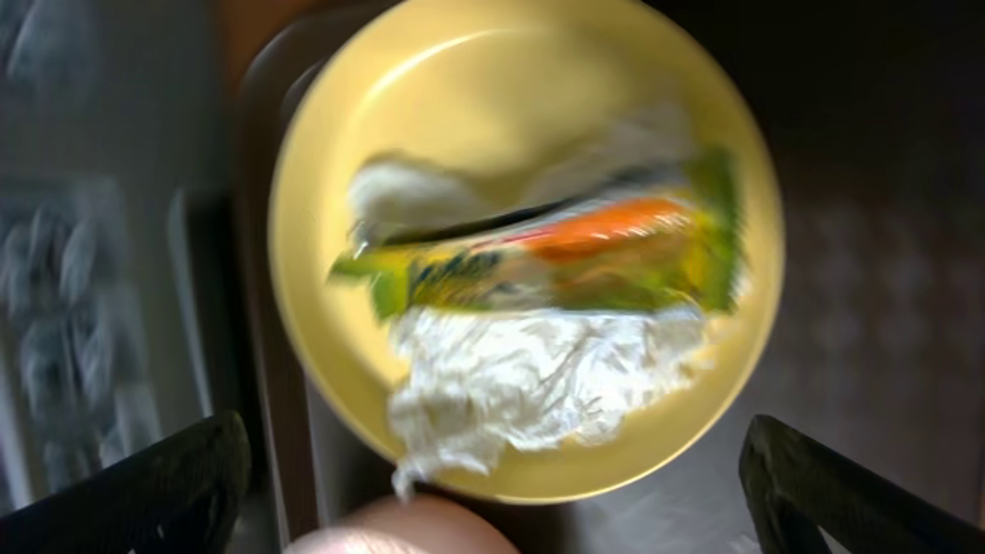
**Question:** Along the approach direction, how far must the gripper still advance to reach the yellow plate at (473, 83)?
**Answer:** approx. 5.1 inches

